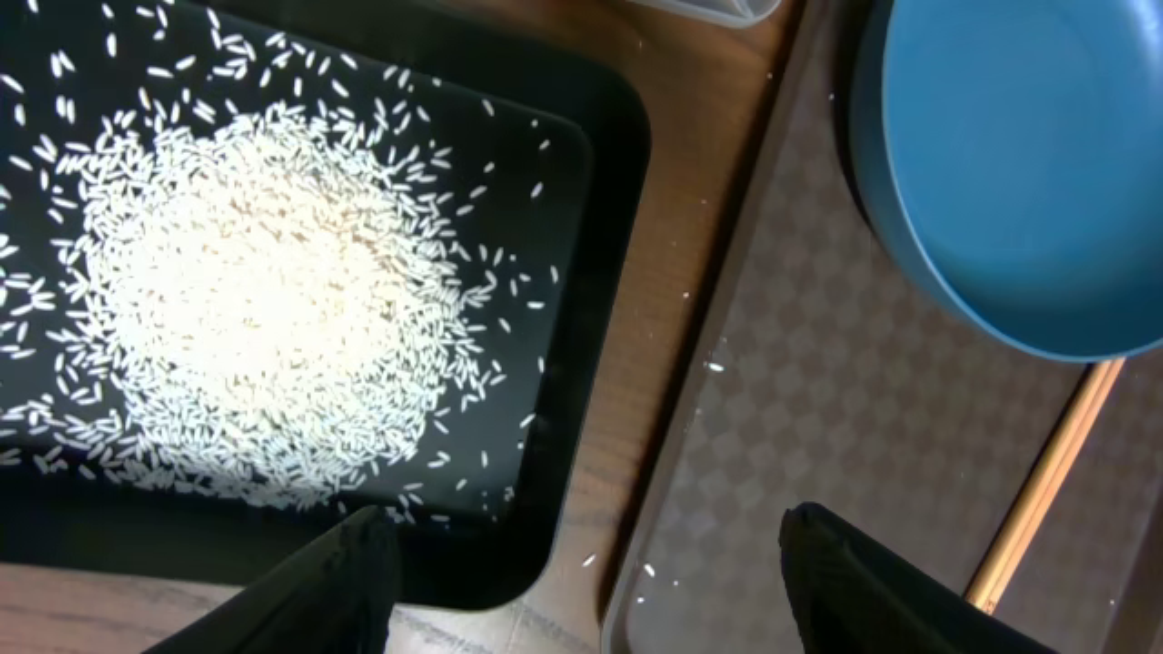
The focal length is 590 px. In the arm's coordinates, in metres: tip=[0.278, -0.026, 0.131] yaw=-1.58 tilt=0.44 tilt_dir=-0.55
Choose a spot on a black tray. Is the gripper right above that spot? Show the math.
Black tray: pixel (79, 524)
Where the gripper would land: (499, 383)
Offset right in the picture ≈ -0.141 m
Offset up in the picture ≈ -0.041 m
Picture right, in the arm's axes = (cos(yaw), sin(yaw)) = (cos(-1.58), sin(-1.58)) = (-0.009, -1.000)
Picture up, in the arm's axes = (-sin(yaw), cos(yaw)) = (1.000, -0.009)
Move = offset right × picture right + offset up × picture up = -0.141 × (-0.009, -1.000) + (-0.041) × (1.000, -0.009) = (-0.040, 0.141) m
New position = tip + move = (0.278, -0.026) + (-0.040, 0.141) = (0.238, 0.115) m
Length of the move = √((-0.040)² + 0.141²) = 0.147 m
Lined up (within 0.02 m)? 0.147 ≥ 0.02, so no
